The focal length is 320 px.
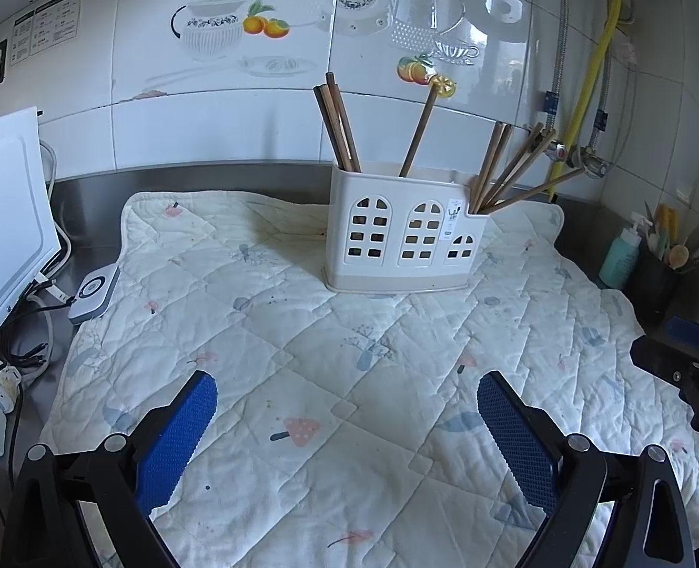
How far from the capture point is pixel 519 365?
0.991 ft

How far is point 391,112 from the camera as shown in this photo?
43.3 centimetres

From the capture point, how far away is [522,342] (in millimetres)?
332

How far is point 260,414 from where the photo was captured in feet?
0.75

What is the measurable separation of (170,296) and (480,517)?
369mm

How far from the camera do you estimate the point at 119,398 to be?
209 mm

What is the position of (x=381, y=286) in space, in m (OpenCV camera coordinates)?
(0.037, 0.003, 0.384)

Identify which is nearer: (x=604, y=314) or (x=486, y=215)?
(x=486, y=215)

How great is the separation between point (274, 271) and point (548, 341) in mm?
351

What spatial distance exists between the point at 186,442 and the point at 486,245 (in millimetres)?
553

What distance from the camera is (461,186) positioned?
0.33 metres

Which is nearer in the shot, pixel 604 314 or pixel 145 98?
pixel 145 98

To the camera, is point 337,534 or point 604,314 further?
point 604,314

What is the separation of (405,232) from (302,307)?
13.9 cm

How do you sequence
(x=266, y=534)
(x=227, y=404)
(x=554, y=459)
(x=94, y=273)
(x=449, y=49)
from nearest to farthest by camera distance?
(x=554, y=459) < (x=266, y=534) < (x=227, y=404) < (x=94, y=273) < (x=449, y=49)

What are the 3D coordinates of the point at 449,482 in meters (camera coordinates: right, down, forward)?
(0.073, 0.145, 0.196)

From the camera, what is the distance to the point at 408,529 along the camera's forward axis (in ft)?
0.54

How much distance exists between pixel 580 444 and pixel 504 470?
18.5 centimetres

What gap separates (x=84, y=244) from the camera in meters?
0.42

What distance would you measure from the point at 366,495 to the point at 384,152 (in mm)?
448

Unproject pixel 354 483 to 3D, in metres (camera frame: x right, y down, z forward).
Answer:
(0.003, 0.137, 0.193)

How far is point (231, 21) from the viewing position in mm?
311

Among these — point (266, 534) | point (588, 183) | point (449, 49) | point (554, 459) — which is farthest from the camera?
point (588, 183)
